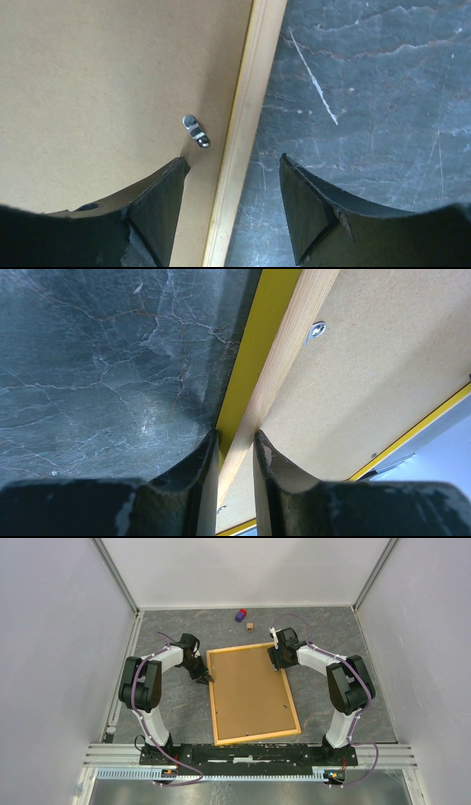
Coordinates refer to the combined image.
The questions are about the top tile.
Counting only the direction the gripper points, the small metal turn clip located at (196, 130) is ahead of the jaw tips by 2 centimeters.
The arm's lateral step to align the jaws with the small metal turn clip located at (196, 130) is 2 centimeters to the left.
